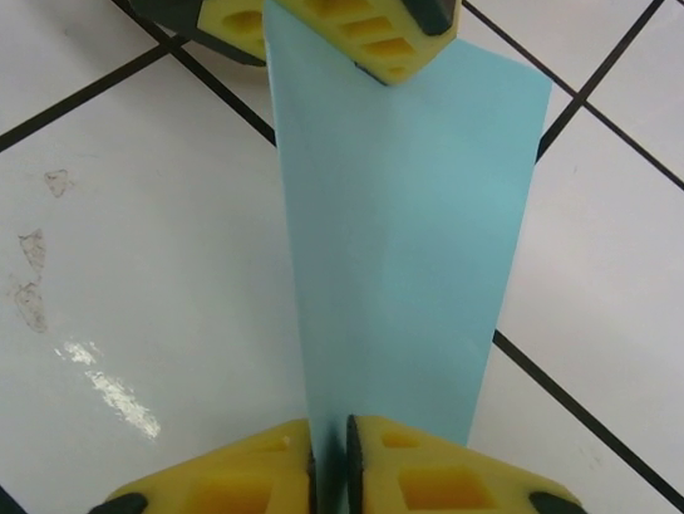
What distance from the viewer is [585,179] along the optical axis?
0.545 feet

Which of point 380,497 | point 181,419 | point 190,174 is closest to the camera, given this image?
point 380,497

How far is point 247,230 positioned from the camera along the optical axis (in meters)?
0.125

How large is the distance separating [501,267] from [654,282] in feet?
0.180

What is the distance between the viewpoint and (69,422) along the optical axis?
9.7cm

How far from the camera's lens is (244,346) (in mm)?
113

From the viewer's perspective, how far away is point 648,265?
15.9cm

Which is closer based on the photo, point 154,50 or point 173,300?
point 173,300

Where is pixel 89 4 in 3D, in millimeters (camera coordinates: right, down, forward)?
(-72, -72, 137)

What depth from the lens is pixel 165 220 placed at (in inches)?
4.70

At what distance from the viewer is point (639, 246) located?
161 millimetres

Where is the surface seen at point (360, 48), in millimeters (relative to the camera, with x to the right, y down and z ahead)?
(4, -44, 105)

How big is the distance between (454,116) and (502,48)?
0.050 meters

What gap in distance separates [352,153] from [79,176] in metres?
0.067

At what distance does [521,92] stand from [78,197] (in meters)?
0.141

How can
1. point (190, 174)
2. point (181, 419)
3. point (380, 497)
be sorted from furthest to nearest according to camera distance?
point (190, 174) → point (181, 419) → point (380, 497)

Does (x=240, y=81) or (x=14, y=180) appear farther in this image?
(x=240, y=81)

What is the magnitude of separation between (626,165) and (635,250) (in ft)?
0.111

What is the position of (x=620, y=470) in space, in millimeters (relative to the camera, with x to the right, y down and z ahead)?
(72, 55, 128)

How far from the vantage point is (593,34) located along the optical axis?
19.9 cm

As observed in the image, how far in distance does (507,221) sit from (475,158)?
2.1 centimetres

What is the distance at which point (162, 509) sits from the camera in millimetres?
60
